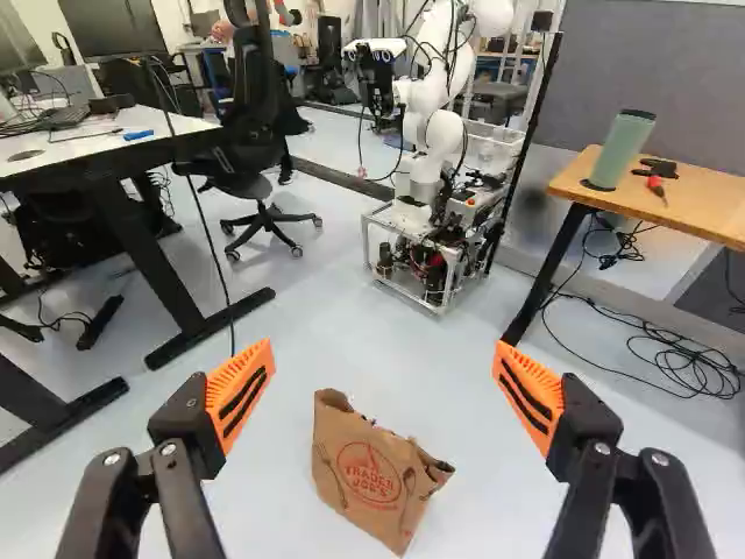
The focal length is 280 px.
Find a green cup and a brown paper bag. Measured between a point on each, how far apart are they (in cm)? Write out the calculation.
Green cup: pixel (621, 149), depth ≈ 69.3 cm
Brown paper bag: pixel (375, 475), depth ≈ 69.8 cm
Offset in the image plane ≈ 103.7 cm
Depth offset = 69.8 - 69.3 = 0.5 cm
Distance = √(offset in the image plane² + depth offset²) = √(103.7² + 0.5²) = 103.7 cm
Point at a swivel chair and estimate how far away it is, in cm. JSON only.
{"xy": [250, 175], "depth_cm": 155.6}
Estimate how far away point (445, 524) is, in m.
0.766
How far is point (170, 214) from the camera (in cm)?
215.5
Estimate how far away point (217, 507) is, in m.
0.787
